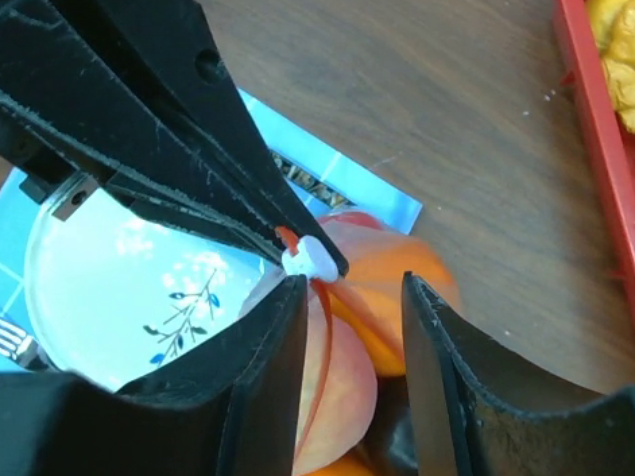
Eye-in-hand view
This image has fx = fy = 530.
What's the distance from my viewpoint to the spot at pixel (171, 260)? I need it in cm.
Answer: Roughly 43.0 centimetres.
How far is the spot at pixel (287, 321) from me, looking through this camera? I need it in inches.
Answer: Roughly 4.2 inches.
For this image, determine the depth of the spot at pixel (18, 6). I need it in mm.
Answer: Around 106 millimetres.
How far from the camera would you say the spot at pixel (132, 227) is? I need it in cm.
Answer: Close to 43.7 centimetres.
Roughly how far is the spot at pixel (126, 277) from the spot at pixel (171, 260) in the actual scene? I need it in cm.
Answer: It comes to 4.0 centimetres.
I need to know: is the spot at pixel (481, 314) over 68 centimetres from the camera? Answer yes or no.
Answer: no
